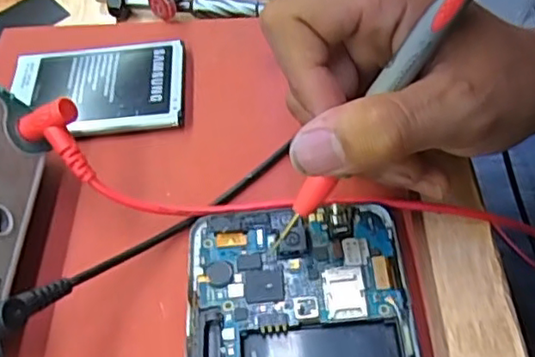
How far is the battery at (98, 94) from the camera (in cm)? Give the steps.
Edge pixels: (10, 91), (184, 74)
Actual size: about 8.0 cm
Apparent size = sqrt((184 - 10)^2 + (91 - 74)^2) = 175 px
Focal length: about 630 px
Distance from the camera = focal length * actual size / apparent size = 630 * 8.0 / 175 = 28.8 cm
